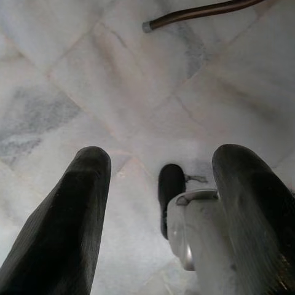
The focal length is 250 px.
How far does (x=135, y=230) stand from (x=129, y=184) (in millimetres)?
118

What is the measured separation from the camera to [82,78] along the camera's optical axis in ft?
2.145

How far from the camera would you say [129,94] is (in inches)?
25.68

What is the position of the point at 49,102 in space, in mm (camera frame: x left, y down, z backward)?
(255, -118, -654)

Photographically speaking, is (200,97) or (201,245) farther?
(200,97)

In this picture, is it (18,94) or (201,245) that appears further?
(18,94)

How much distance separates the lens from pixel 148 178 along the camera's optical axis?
649mm

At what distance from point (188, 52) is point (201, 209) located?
50.8 cm

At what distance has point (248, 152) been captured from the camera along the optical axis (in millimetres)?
93

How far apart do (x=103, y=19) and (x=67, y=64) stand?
151 millimetres

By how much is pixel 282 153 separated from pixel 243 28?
1.120ft

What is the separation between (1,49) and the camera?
2.151ft

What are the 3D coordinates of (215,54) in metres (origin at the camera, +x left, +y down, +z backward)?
(-0.175, -0.241, -0.652)

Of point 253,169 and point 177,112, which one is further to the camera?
point 177,112

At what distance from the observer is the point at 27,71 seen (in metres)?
0.655

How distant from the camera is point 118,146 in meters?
0.651

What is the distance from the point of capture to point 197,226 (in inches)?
9.23

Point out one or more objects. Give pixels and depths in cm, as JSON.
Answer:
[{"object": "tiled floor", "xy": [71, 73], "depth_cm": 65.4}]
